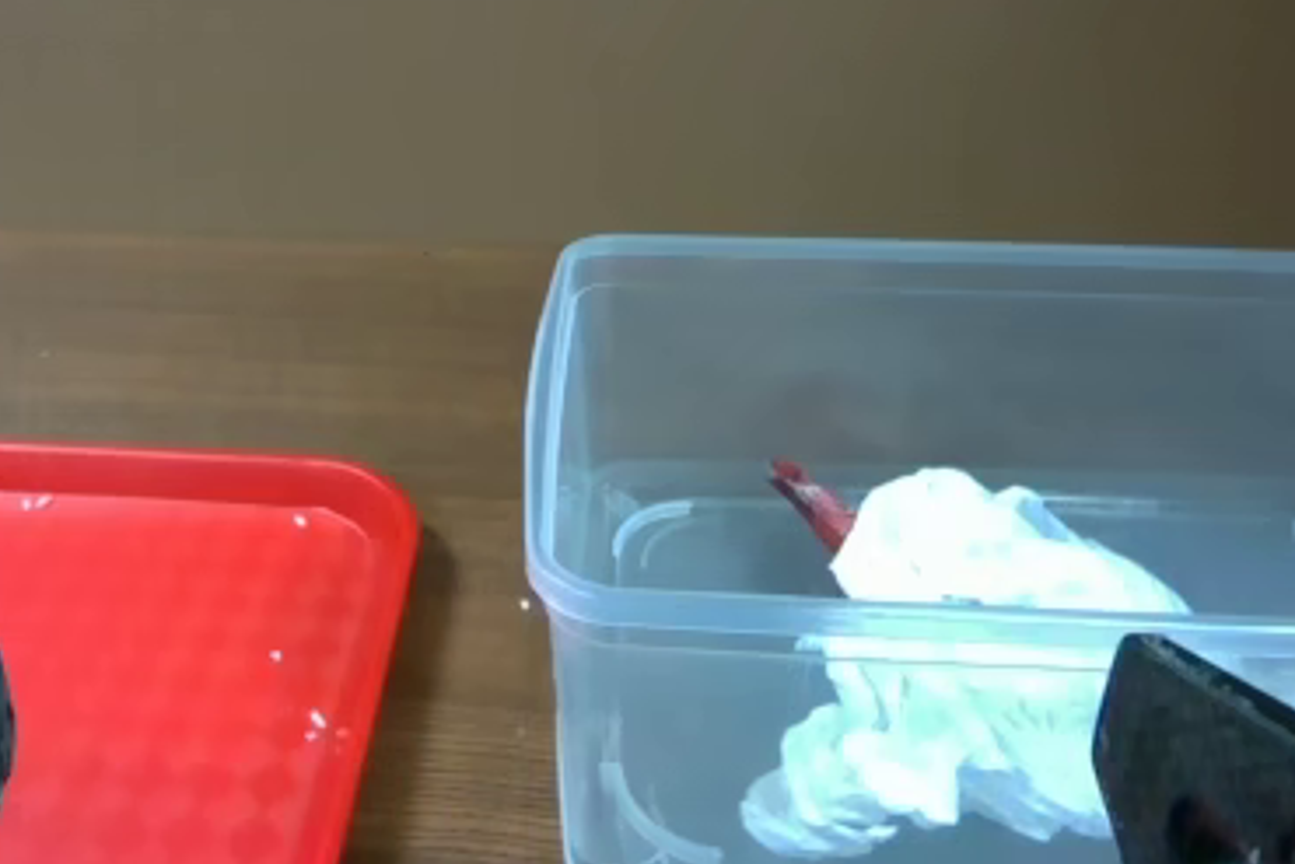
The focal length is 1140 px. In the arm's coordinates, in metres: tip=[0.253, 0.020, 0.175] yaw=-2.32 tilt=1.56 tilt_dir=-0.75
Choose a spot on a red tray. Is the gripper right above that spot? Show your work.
Red tray: at (180, 582)
Spot straight below the gripper: below the picture
Gap right in the picture ≈ -0.125 m
Gap up in the picture ≈ 0.230 m
Picture right, in the arm's axes = (cos(yaw), sin(yaw)) = (cos(-2.32), sin(-2.32)) = (-0.681, -0.732)
Picture up, in the arm's axes = (-sin(yaw), cos(yaw)) = (0.732, -0.681)
Move = gap right × picture right + gap up × picture up = -0.125 × (-0.681, -0.732) + 0.230 × (0.732, -0.681) = (0.253, -0.065) m
Goal = tip + move = (0.253, 0.020) + (0.253, -0.065) = (0.506, -0.045) m
Distance to move = √(0.253² + (-0.065)²) = 0.261 m
Lined up (within 0.02 m)? 0.261 ≥ 0.02, so no
